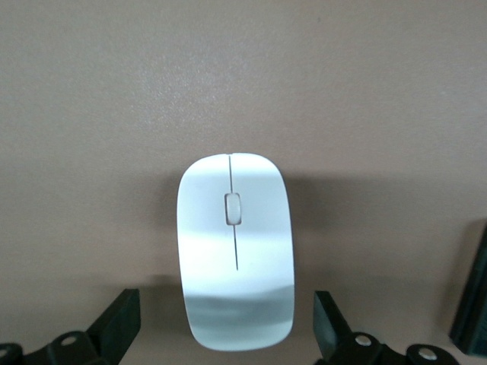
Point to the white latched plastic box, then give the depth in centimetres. White latched plastic box not found
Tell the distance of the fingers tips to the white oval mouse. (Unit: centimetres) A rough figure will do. 2 cm
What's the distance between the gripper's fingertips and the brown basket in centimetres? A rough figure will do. Not found
